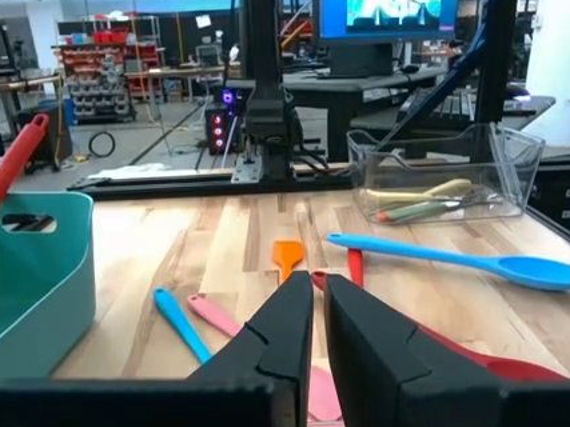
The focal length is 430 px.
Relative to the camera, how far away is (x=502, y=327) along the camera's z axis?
0.41 metres

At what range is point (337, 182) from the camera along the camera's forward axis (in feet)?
2.55

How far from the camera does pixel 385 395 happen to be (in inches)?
2.53

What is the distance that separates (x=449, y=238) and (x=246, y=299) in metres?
0.30

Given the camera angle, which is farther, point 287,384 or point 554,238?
point 554,238

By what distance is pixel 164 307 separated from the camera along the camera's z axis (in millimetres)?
437

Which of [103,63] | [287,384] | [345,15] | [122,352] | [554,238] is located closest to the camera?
[287,384]

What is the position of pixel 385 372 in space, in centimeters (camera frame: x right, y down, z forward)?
(1.5, 2.3, 6.4)

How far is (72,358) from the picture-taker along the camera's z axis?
1.257 feet

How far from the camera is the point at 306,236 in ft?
1.98

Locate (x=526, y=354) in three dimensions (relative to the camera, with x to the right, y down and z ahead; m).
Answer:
(0.210, 0.123, 0.376)

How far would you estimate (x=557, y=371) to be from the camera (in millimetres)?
354

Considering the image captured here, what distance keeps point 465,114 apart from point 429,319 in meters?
0.65

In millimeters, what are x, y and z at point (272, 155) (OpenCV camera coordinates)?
(-22, -103, 771)

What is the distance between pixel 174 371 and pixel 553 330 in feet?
1.14

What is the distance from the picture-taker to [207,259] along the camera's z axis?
0.55m

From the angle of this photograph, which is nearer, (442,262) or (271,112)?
(442,262)

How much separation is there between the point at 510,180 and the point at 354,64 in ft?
2.34

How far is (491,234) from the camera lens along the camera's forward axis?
59.8 cm

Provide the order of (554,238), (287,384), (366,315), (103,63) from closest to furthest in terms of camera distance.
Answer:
(287,384) < (366,315) < (554,238) < (103,63)

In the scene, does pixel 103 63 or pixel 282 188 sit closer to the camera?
pixel 282 188

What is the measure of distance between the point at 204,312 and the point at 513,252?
1.280ft

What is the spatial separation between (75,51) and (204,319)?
192.76 inches
